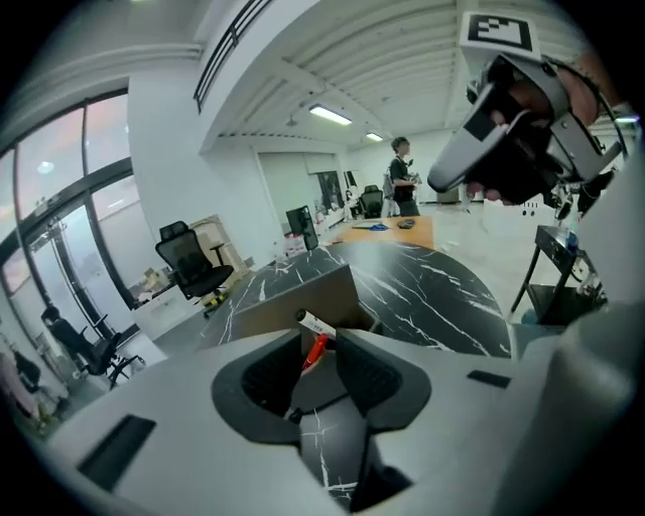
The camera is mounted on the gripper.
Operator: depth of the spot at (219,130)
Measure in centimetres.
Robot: 166 centimeters.
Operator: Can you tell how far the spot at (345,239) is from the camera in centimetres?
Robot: 158 centimeters.
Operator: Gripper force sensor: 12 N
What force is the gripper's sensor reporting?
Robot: 12 N
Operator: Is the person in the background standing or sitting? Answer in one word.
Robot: Standing
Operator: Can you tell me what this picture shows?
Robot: A wide-angle view from a gripper holding a red-and-white object near a box on a dark marble-patterned table, in a bright white room with office chairs and a person in the background.
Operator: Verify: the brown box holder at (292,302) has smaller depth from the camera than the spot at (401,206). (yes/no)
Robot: Yes.
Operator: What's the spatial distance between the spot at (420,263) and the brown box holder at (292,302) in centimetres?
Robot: 41 centimeters.
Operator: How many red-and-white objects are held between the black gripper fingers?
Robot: Just one
